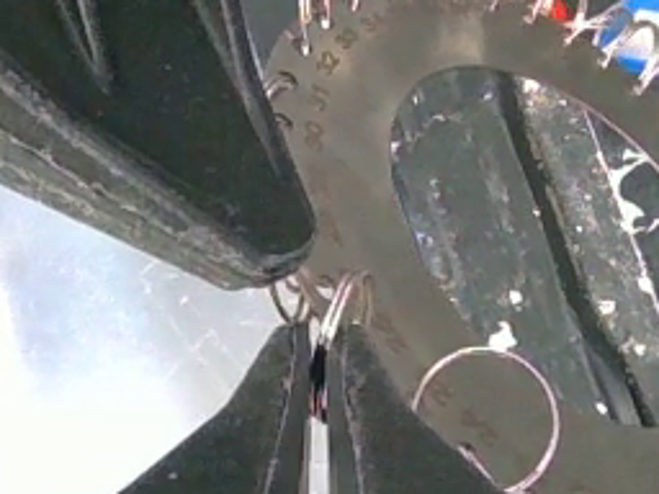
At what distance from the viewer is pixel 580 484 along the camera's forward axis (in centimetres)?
14.7

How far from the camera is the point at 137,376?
61.2 cm

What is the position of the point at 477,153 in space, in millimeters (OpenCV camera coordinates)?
(58, -37, 396)

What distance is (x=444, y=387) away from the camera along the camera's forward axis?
0.479 ft

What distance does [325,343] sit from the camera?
0.446 ft

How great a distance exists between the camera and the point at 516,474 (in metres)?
0.143

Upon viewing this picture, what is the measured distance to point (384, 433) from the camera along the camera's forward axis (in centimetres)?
10.0

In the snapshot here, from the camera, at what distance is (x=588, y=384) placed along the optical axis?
37.5 cm

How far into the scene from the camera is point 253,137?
0.140 metres

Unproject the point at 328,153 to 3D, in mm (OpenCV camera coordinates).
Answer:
(0, -16, 167)

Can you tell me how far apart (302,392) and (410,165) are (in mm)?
313

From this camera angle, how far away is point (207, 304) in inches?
21.44

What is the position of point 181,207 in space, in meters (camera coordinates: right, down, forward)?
(-0.019, -0.005, 0.130)
